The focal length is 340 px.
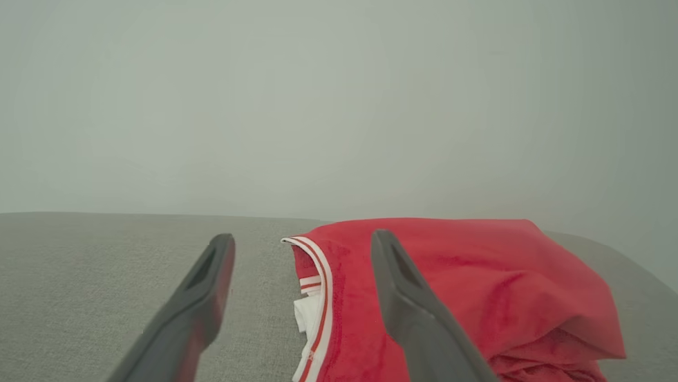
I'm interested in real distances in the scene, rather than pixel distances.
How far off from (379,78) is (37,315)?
577 mm

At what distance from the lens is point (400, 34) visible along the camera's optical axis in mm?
593

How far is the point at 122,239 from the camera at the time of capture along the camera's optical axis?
1.438 feet

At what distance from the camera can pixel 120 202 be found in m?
0.727

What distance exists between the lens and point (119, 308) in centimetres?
30.3

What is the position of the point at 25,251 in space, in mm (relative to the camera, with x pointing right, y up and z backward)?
(-419, -80, -405)

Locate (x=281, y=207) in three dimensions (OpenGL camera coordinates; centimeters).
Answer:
(-12.0, -3.4, -70.2)

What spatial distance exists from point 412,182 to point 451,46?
233 mm

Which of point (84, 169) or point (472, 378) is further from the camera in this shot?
point (84, 169)

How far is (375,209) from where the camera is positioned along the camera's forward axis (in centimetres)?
68.6

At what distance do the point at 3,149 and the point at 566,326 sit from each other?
1057 mm

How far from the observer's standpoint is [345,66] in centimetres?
61.3

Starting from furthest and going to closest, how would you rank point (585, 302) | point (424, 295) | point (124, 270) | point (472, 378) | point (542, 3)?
point (542, 3), point (124, 270), point (585, 302), point (424, 295), point (472, 378)

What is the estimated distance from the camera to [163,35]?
610mm

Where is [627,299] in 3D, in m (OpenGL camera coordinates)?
(0.298, -0.113, -0.377)

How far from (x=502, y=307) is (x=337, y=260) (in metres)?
0.122

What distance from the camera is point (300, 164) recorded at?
670 mm

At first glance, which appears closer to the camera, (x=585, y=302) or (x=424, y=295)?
(x=424, y=295)

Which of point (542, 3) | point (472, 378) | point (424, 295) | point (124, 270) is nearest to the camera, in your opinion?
point (472, 378)

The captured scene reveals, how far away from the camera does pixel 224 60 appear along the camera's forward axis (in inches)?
24.40

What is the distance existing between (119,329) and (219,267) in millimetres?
271

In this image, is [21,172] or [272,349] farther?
[21,172]

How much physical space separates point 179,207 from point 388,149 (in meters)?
0.460
